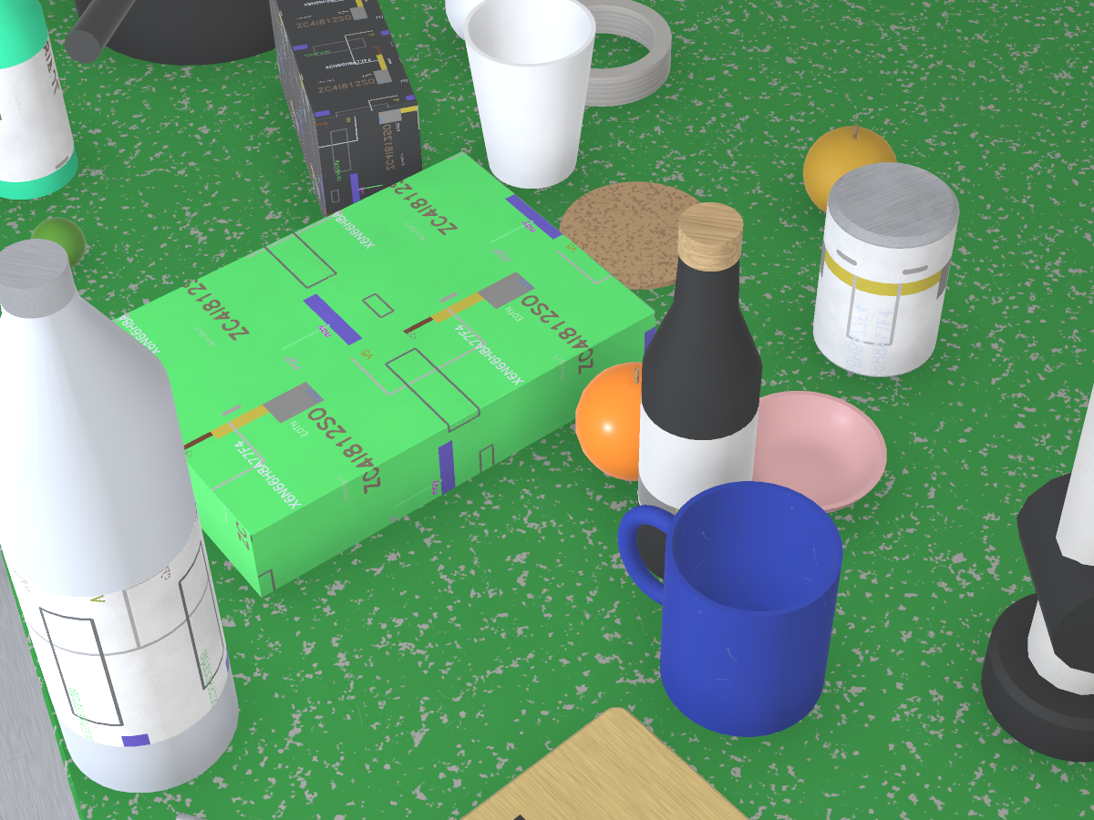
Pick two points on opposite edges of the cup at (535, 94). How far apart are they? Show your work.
Actual size ≈ 7.0 cm
Opposite edges: (476, 94), (585, 94)
Size in the image = 585 - 476 = 109 px
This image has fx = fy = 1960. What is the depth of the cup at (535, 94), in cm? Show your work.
Depth = focal length * actual size / size in the image = 1960 * 7.0 / 109 = 125.9 cm
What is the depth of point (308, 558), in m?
1.062
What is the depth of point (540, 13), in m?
1.274
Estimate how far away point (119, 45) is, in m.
1.400
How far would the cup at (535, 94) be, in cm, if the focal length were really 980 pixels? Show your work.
Depth = focal length * actual size / size in the image = 980 * 7.0 / 109 = 62.9 cm
